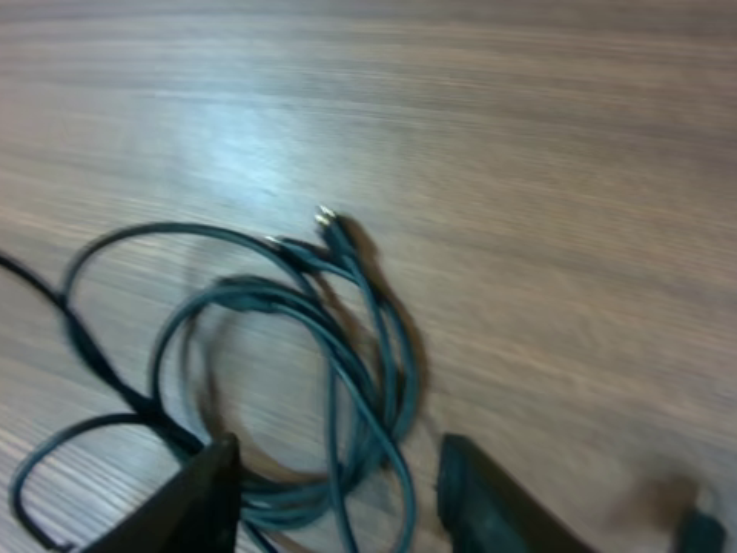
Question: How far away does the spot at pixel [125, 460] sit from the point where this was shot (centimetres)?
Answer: 28.9 centimetres.

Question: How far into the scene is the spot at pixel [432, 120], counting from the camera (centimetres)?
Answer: 23.4 centimetres.

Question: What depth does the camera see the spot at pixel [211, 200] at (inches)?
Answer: 10.7 inches.

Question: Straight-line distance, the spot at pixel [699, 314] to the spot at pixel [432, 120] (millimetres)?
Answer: 138 millimetres.

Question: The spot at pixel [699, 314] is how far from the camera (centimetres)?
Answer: 20.0 centimetres.

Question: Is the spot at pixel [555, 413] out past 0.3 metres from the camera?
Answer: No.

